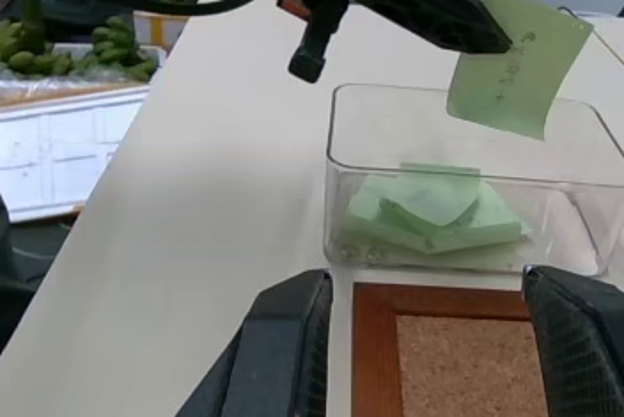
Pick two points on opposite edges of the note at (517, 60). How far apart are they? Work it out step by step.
Actual span ≈ 6.2 cm
Opposite edges: (488, 125), (544, 4)
Span in the image = √((544 − 488)² + (125 − 4)²) = 133 px
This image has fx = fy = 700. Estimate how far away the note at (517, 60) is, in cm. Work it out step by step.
Distance from the camera = focal length × actual span ÷ span in the image = 700 × 6.2 ÷ 133 = 32.6 cm
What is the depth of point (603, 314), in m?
0.08
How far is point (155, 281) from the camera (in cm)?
31.4
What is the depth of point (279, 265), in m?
0.33
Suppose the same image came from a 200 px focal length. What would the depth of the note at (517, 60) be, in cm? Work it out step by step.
Distance from the camera = focal length × actual span ÷ span in the image = 200 × 6.2 ÷ 133 = 9.3 cm
